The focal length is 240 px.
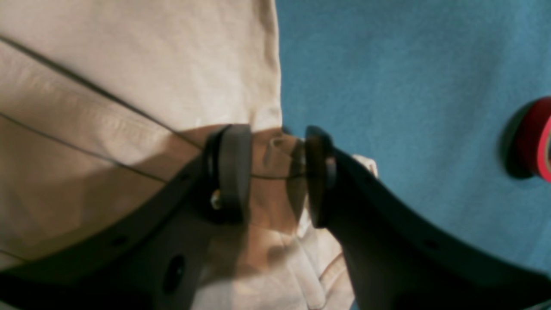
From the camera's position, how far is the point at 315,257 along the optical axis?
13.8 centimetres

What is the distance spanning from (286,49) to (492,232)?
171mm

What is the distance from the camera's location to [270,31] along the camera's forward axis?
0.328ft

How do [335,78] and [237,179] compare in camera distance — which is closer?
[237,179]

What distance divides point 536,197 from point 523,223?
1.9cm

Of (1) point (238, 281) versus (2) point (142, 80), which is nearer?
(2) point (142, 80)

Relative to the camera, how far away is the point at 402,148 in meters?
0.124

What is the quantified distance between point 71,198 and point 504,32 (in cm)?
22.5

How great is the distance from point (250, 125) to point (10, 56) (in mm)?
103

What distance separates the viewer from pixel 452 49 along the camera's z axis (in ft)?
0.359

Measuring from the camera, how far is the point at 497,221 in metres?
0.146

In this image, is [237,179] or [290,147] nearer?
[237,179]

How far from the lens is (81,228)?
0.122 meters

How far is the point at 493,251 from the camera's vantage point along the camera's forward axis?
15.5cm

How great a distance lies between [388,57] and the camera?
0.356 feet

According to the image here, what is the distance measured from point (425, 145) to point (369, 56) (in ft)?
0.186

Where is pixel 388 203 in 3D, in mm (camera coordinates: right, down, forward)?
(32, 14, 67)

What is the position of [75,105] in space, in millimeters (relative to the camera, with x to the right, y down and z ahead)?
(-88, -22, 103)

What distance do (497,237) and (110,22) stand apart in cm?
24.3

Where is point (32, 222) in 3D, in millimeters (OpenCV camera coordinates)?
(-125, 35, 119)

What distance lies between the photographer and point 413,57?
0.109m
